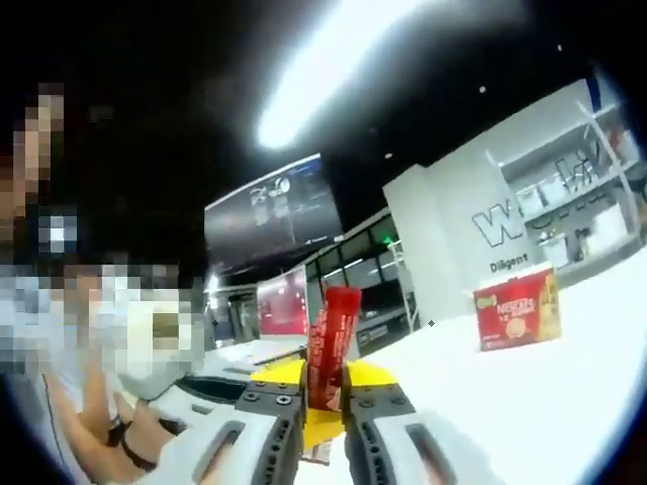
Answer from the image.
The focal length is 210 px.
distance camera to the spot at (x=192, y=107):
1.23 metres.
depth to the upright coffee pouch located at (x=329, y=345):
0.10 metres.
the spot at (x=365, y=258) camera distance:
4.29 metres.
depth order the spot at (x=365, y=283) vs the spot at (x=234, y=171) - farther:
The spot at (x=365, y=283).
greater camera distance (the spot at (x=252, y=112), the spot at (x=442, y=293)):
The spot at (x=442, y=293).
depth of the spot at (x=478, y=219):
2.15 metres.
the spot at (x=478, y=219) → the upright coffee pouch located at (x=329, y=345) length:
2.87 metres.
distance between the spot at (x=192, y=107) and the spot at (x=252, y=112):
0.56 metres.
